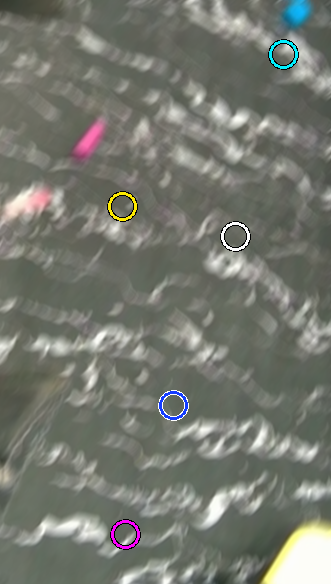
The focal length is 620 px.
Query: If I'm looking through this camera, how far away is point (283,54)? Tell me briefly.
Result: Its depth is about 73.7 cm.
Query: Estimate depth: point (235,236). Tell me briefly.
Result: It's 62.0 cm away.
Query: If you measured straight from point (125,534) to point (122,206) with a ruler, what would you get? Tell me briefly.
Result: The distance is about 26.7 cm.
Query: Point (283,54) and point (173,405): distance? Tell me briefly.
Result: I get 45.6 cm.
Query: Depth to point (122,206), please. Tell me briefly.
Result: About 55.4 cm.
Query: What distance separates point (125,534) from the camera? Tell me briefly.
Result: 48.3 cm, roughly.
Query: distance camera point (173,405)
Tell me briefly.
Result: Point (173,405) sits about 53.2 cm away.
